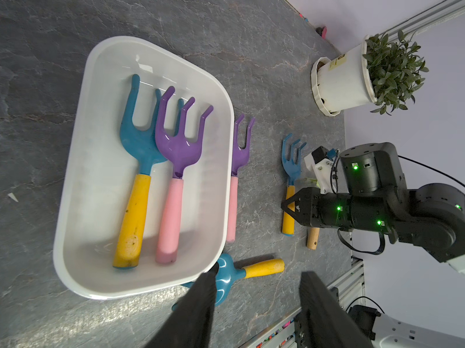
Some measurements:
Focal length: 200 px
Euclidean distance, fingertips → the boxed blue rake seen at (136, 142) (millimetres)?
roughly 221 millimetres
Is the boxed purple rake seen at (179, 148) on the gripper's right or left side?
Easy: left.
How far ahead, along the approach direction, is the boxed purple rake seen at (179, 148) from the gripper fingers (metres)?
Approximately 0.189 metres.
